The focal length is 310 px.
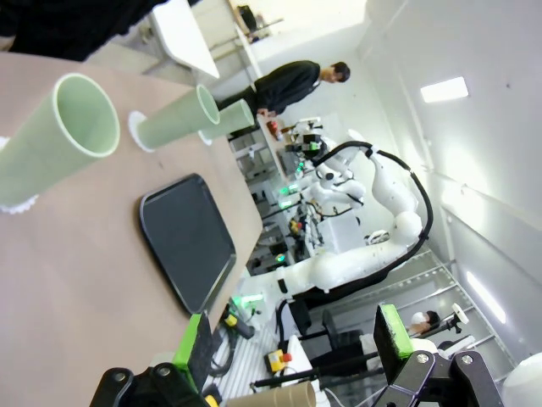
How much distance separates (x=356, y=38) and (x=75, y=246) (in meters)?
5.247

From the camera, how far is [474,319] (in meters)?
3.575

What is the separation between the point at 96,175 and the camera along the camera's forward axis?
0.454m

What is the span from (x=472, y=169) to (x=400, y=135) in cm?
182.7

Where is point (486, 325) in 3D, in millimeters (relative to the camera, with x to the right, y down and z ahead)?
(3195, 1667, 3390)

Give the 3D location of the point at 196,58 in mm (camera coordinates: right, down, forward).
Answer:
(-330, -729, 1330)

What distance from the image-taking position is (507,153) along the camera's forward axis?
2.283 m

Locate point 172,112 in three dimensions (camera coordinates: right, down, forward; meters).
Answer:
(-0.188, -0.197, 0.581)

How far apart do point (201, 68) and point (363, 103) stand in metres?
4.259

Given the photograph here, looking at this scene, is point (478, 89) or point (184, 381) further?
point (478, 89)

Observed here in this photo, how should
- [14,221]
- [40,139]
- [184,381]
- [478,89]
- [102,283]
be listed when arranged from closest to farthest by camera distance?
[184,381]
[40,139]
[14,221]
[102,283]
[478,89]

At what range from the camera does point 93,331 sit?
13.63 inches

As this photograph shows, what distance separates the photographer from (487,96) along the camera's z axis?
7.447 ft

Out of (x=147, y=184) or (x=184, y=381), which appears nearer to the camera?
(x=184, y=381)

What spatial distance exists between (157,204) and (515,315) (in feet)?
13.607

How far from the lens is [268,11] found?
404.5 centimetres

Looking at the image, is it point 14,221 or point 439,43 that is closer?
point 14,221

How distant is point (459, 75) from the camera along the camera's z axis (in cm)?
257.5

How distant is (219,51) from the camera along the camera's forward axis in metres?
4.103

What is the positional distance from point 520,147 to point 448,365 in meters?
3.071

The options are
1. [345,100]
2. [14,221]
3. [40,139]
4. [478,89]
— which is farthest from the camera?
[345,100]

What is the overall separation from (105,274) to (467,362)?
0.466 meters

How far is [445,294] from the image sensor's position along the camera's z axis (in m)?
4.124
